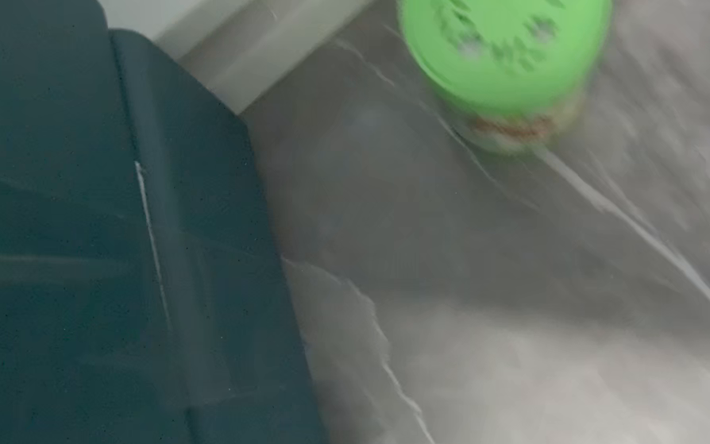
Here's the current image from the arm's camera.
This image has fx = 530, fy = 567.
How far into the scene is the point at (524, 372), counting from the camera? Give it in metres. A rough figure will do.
Depth: 0.19 m.
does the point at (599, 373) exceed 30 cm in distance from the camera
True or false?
False.
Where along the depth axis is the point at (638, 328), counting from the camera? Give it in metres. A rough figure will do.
Roughly 0.18 m from the viewpoint.
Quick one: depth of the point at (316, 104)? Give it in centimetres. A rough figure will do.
The point at (316, 104) sits about 24 cm away.
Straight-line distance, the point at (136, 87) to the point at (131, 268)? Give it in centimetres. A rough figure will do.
My estimate is 6 cm.
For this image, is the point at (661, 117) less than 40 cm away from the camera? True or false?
True.
